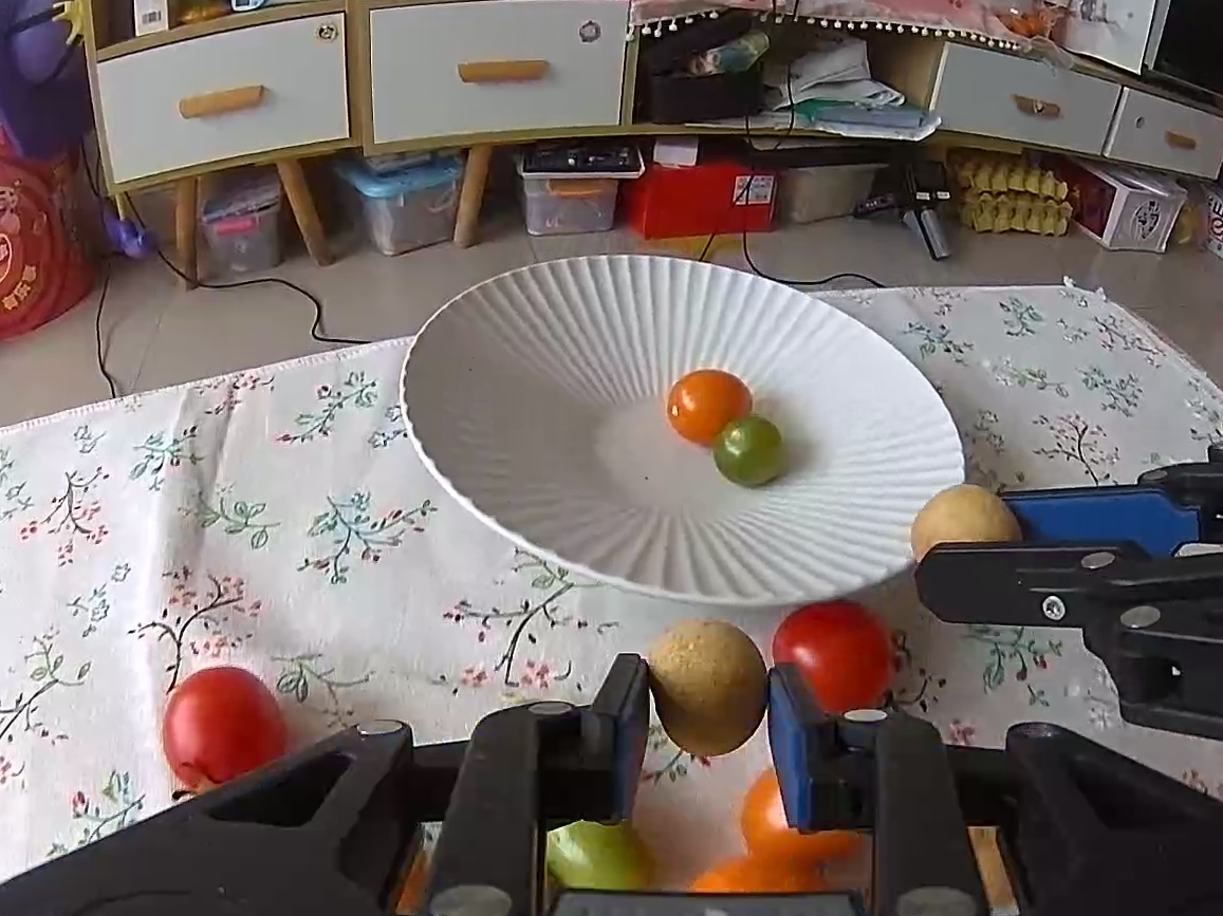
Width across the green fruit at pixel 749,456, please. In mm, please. 27 mm
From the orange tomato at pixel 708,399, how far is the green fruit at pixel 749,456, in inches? 1.2 in
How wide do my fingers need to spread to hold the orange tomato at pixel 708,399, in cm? 3.2 cm
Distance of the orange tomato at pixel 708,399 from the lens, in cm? 30.3 cm
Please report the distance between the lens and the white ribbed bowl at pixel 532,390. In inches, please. 11.8 in
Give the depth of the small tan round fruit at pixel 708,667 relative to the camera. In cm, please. 15.0 cm
